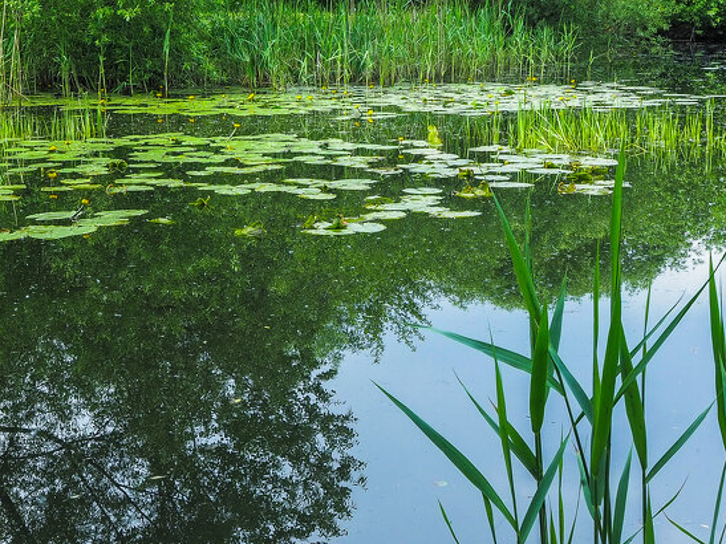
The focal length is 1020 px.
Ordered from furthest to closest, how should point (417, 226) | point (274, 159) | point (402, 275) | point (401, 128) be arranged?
point (401, 128)
point (274, 159)
point (417, 226)
point (402, 275)

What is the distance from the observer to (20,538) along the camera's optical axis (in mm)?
2125

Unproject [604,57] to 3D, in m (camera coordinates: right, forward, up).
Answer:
(4.14, 17.51, 3.67)

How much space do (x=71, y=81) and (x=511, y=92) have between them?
486cm

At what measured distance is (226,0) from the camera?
10900 mm

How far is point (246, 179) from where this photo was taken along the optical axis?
587 cm

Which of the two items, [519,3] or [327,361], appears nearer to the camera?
[327,361]

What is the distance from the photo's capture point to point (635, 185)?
5830 millimetres

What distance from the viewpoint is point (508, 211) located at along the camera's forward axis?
4982mm

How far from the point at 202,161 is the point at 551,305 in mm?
3466

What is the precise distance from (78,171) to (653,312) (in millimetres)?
3750

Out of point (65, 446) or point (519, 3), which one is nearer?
point (65, 446)

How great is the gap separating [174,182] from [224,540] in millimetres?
3828

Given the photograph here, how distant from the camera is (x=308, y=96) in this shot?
1050cm

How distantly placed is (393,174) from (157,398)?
3.43 m

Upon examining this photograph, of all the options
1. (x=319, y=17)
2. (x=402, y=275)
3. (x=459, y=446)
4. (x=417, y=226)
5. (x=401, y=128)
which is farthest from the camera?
(x=319, y=17)

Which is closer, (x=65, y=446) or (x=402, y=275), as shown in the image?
(x=65, y=446)

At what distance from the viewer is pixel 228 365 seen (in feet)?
10.2

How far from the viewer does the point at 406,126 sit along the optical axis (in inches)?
328

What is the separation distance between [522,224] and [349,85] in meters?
7.80

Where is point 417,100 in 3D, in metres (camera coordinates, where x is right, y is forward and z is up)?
(0.54, 10.07, 1.69)

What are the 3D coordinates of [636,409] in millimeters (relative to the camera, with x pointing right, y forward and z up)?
(367, 1362, -184)

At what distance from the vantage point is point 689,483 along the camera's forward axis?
2.39 metres
